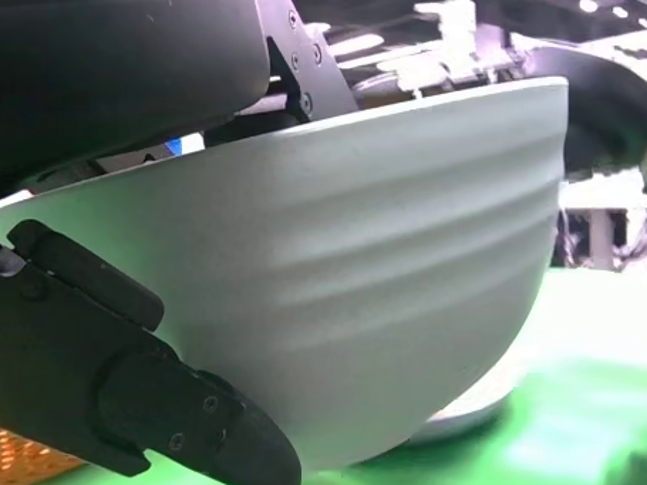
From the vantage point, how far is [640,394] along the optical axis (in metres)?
0.354

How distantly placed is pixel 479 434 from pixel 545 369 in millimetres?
109

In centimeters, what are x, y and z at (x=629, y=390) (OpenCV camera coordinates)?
(19.2, 9.3, 36.1)

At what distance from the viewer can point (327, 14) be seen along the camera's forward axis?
4947 mm

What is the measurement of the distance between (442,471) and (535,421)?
0.078 m

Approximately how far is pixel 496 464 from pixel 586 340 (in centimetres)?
20.4

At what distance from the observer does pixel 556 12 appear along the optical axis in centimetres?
515.9

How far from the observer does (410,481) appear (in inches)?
10.85

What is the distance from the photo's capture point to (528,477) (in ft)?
0.902

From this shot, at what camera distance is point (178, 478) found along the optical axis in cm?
28.5

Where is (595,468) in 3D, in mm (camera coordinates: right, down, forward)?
(133, 111, 280)

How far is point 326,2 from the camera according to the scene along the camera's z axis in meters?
4.910

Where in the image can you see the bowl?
(387, 279)

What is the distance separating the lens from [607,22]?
203.82 inches
